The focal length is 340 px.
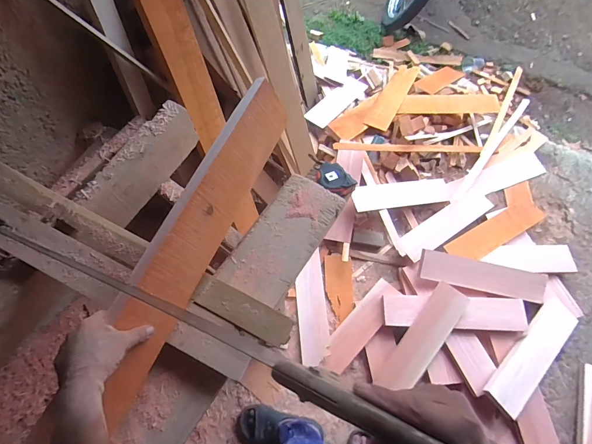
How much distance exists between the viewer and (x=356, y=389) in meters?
0.285

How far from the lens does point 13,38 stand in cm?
67.1

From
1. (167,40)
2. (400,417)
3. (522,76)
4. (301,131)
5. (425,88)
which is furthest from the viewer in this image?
(522,76)

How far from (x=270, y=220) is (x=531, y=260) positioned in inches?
48.79

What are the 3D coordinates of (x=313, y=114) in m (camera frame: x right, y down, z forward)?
(0.075, -0.491, 1.552)

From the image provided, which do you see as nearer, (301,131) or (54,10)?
(54,10)

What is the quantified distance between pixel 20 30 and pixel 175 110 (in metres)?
0.344

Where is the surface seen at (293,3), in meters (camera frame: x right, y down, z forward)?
(-0.014, -0.774, 1.200)

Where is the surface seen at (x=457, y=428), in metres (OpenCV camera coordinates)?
(0.122, 0.158, 0.269)

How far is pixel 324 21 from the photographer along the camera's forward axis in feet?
6.795

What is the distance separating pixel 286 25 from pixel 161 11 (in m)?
0.612

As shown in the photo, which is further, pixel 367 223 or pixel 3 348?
pixel 367 223

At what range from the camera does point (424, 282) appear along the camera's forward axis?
1.292 m

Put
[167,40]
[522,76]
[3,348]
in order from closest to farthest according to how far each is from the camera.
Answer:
1. [3,348]
2. [167,40]
3. [522,76]

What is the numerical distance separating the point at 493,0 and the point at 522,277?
1.891 meters

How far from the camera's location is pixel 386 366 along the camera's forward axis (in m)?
1.235

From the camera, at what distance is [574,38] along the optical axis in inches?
82.32

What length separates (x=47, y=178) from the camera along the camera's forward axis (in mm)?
899

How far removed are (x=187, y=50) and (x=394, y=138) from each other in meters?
0.961

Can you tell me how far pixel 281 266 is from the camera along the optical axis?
0.685 meters

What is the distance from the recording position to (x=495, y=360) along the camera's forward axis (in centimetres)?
120.3

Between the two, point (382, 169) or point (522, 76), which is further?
point (522, 76)

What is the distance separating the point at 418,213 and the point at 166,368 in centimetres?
117.6
